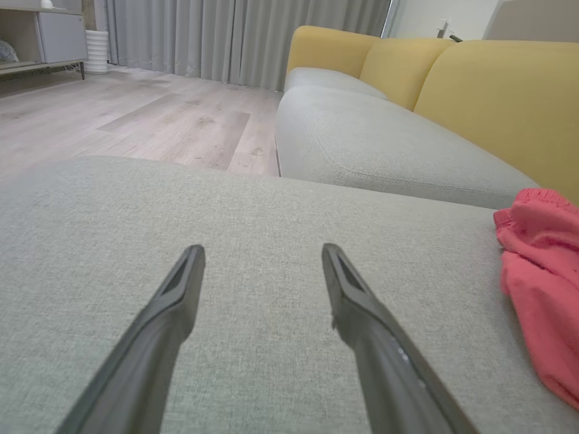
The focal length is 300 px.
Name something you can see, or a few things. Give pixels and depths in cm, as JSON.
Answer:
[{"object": "yellow backrest", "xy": [538, 109], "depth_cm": 85.4}]

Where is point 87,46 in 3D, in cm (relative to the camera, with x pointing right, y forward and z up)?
(-179.2, 246.0, 152.7)

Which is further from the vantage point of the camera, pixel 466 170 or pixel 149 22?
pixel 149 22

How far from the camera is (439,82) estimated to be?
1.406 metres

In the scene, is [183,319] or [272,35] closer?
[183,319]

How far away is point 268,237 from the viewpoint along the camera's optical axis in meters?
0.257

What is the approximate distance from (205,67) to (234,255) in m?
3.709

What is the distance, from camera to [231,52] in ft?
10.849

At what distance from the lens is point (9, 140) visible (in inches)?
45.12

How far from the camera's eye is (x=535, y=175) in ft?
2.691

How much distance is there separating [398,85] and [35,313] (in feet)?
6.535

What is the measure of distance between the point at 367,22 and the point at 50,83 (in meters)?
3.076

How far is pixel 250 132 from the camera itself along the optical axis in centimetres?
185.3

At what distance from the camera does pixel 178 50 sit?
128.21 inches

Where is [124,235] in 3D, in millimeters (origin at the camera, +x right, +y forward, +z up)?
(-135, 227, -15)

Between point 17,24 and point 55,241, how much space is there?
257.9 cm

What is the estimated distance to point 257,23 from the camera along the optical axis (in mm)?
3190

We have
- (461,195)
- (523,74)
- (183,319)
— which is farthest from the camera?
(523,74)
